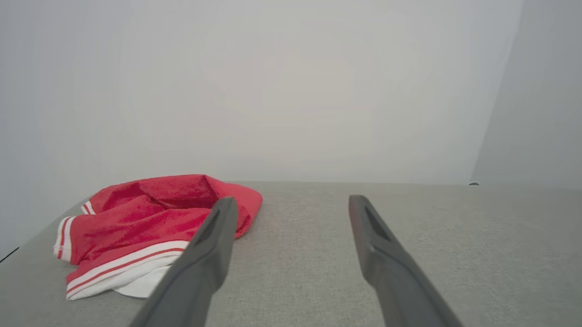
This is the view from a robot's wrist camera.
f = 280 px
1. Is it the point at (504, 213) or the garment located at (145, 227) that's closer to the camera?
the garment located at (145, 227)
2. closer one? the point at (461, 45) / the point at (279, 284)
the point at (279, 284)
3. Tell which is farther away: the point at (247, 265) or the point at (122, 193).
The point at (122, 193), I'd say.
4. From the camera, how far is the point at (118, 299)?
Close to 27.9 centimetres.
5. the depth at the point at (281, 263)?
It's about 31.8 centimetres away.
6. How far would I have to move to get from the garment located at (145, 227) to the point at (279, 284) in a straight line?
Around 16.8 centimetres.
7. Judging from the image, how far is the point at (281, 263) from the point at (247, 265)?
Looks like 3.9 centimetres.
